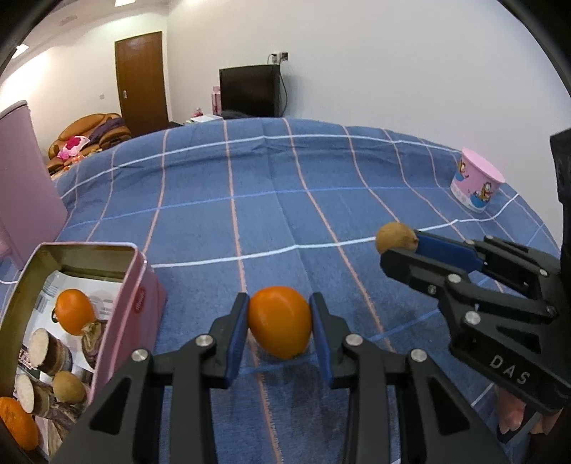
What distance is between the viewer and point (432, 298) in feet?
0.49

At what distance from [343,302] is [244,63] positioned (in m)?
2.11

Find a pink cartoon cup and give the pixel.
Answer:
[476,183]

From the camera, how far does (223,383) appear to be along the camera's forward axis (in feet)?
0.21

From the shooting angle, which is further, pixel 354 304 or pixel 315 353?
pixel 354 304

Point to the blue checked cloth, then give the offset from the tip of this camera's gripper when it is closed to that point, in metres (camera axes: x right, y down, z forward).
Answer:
[285,200], offset (0.007, -0.083, 0.109)

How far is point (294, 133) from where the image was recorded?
0.912 ft

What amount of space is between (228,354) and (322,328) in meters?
0.04

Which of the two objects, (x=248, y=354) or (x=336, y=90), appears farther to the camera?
(x=336, y=90)

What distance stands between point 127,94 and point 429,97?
13.734 ft

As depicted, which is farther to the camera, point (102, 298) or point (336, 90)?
point (336, 90)

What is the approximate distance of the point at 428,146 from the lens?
31.5 cm

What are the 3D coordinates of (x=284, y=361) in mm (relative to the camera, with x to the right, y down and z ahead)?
(3, 72, 119)

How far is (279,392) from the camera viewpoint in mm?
105

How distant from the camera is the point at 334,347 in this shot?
0.07 meters

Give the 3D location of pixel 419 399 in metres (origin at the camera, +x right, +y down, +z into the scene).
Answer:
(0.043, 0.048, 0.043)

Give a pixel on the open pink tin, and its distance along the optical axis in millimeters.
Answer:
(141, 303), 110 millimeters

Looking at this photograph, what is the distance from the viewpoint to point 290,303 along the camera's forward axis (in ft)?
0.34

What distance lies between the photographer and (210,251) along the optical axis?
0.18 meters

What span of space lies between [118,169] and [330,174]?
12.03 inches
